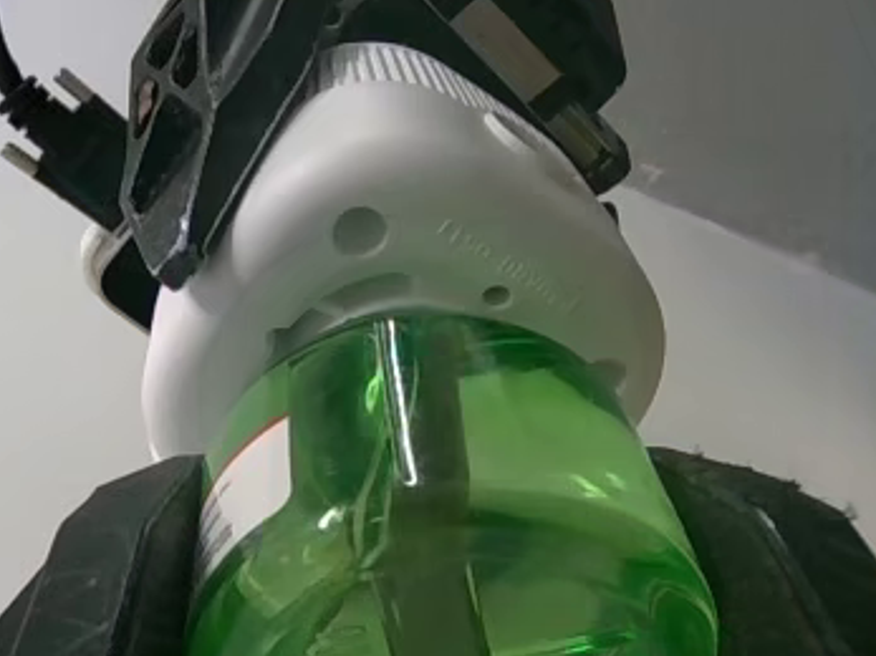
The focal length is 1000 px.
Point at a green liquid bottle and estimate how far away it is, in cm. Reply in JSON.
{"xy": [453, 616], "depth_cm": 7.5}
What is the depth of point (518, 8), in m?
0.144
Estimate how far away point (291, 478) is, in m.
0.077
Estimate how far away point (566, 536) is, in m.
0.072
